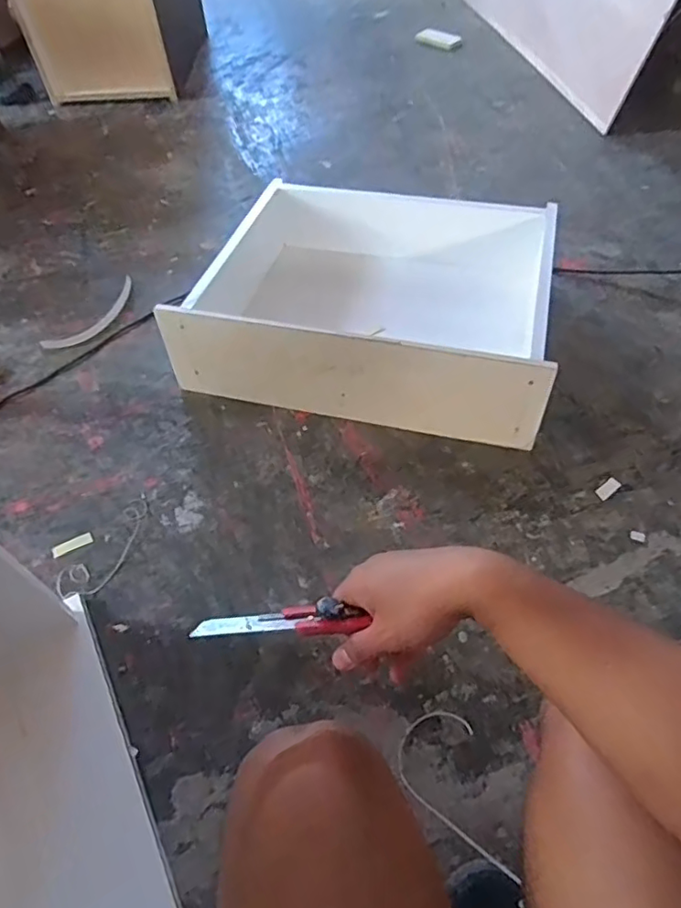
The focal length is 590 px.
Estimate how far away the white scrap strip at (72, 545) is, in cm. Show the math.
Edges: (52, 554), (92, 536)
Real size: about 7.3 cm
Size in the image = sqrt((92 - 52)^2 + (554 - 536)^2) = 44 px
Distance = focal length * real size / size in the image = 590 * 7.3 / 44 = 97.9 cm
